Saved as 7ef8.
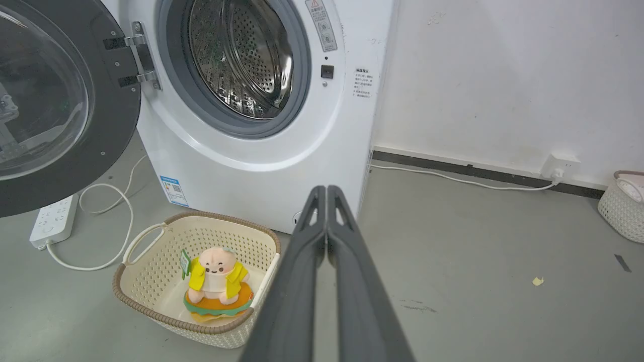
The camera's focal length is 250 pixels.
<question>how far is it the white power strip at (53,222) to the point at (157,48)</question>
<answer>67.3 centimetres</answer>
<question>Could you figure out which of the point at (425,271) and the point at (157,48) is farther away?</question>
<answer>The point at (425,271)</answer>
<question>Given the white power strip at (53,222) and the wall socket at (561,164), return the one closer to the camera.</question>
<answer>The white power strip</answer>
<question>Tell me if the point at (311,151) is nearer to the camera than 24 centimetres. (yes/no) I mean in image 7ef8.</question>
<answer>No</answer>
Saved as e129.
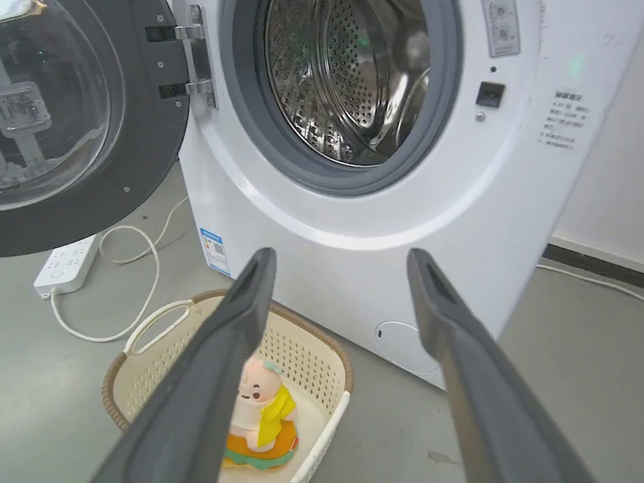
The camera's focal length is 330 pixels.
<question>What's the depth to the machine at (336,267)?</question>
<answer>53.4 centimetres</answer>
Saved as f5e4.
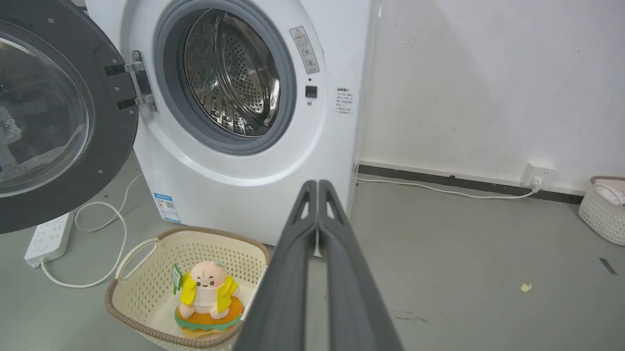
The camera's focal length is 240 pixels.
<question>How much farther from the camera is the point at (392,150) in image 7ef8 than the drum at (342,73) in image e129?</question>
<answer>29.7 centimetres</answer>
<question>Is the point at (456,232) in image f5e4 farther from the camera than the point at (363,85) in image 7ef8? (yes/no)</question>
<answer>Yes</answer>
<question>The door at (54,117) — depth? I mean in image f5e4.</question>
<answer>43.4 centimetres</answer>
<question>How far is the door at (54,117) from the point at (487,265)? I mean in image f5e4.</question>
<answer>111.3 centimetres</answer>
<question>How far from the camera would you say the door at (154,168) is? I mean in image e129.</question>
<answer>52.0 centimetres</answer>
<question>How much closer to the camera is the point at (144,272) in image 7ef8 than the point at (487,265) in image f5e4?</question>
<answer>16.9 centimetres</answer>
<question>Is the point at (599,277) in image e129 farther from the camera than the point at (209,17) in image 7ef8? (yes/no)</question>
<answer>Yes</answer>
